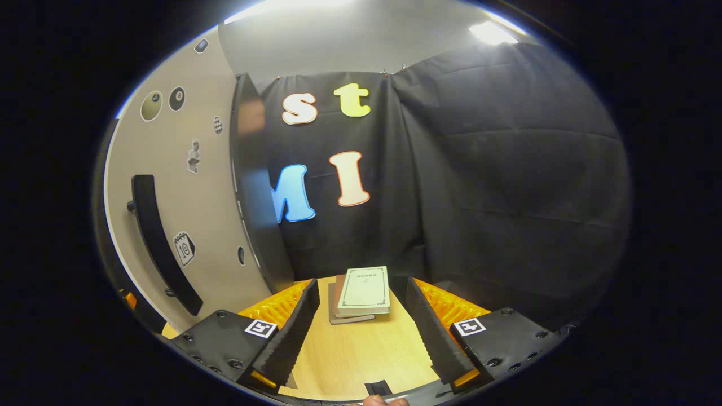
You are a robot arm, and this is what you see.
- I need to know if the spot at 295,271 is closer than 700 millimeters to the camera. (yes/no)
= no
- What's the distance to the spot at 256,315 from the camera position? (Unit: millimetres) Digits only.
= 75
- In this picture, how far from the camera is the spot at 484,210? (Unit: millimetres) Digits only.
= 644
